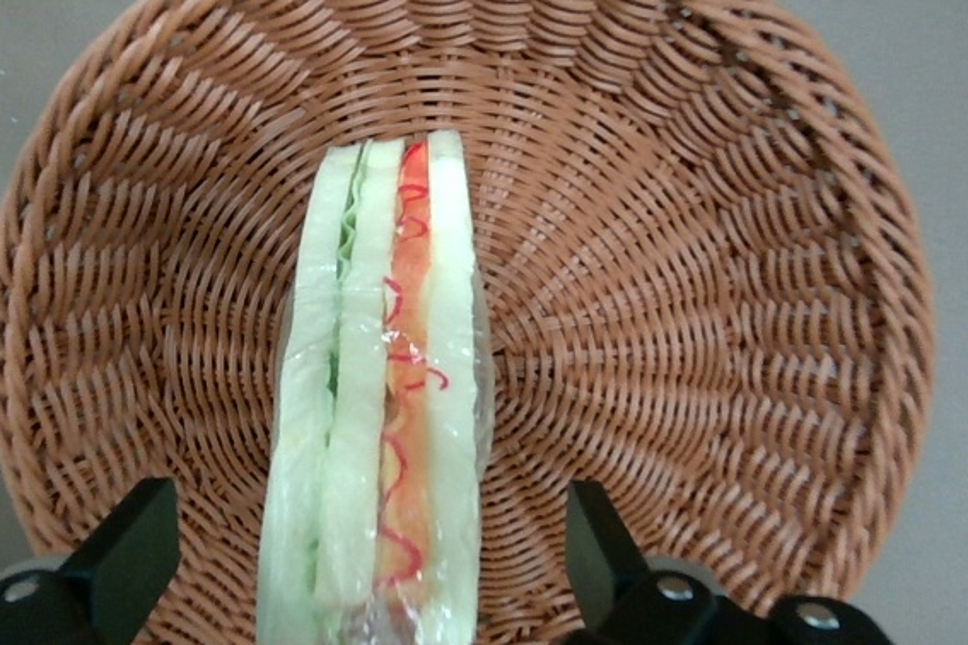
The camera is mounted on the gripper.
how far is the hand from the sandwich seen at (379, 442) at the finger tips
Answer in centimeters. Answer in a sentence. Measured at the fingertips, my distance to the sandwich seen at (379, 442) is 1.7cm.
